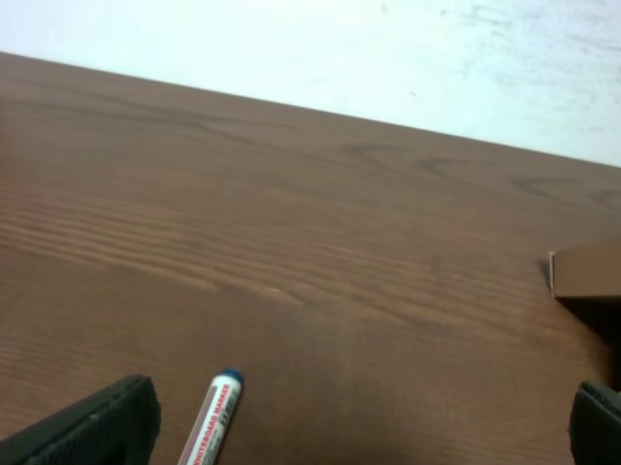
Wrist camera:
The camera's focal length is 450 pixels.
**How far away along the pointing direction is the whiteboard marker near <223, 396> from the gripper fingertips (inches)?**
It's 4.1 in.

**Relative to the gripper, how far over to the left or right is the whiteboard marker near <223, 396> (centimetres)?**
Estimate: 7.3 cm to the left.

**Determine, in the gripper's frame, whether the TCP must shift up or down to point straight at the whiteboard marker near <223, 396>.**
You'd move down.

